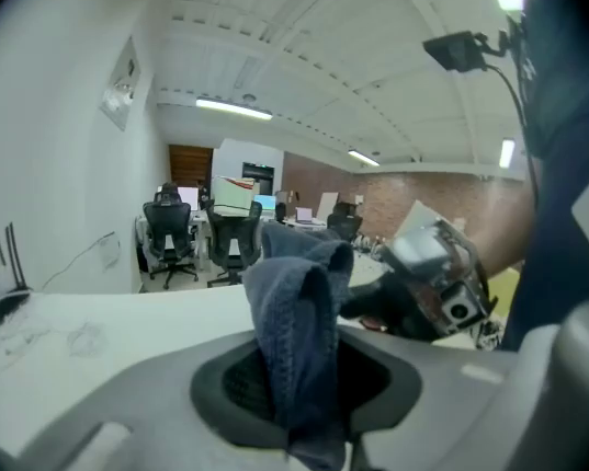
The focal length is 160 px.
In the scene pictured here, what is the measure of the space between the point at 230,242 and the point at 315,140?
10.933 feet

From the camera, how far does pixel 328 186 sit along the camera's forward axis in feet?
20.545

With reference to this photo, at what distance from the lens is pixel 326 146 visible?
13.215 feet

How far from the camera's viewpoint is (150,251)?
1.490m

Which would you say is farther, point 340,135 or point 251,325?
point 340,135

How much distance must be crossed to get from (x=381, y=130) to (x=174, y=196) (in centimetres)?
381.5

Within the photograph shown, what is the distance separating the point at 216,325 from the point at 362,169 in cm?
579.2

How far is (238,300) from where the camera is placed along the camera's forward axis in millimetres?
434

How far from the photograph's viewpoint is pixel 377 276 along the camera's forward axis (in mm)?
2601

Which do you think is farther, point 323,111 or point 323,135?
point 323,135

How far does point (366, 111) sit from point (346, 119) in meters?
0.693

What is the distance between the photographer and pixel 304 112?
2.783 meters

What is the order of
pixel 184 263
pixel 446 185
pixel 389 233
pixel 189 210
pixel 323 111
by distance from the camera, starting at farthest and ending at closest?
pixel 389 233 > pixel 446 185 > pixel 323 111 > pixel 184 263 > pixel 189 210

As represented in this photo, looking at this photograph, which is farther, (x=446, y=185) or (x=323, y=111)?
(x=446, y=185)

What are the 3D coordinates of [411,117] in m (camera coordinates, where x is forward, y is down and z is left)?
(2.171, -2.092, -2.030)

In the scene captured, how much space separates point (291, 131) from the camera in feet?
11.122

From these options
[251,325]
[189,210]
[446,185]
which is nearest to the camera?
[251,325]

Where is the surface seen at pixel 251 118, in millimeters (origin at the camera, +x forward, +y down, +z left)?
(3021, -2458, 896)

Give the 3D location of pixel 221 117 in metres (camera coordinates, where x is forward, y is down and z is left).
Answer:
(2.767, -2.369, 1.464)

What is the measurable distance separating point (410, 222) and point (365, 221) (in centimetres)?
529.8

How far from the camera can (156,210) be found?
4.604ft

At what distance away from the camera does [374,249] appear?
3.618 metres

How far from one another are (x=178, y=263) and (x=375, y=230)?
4.946 metres
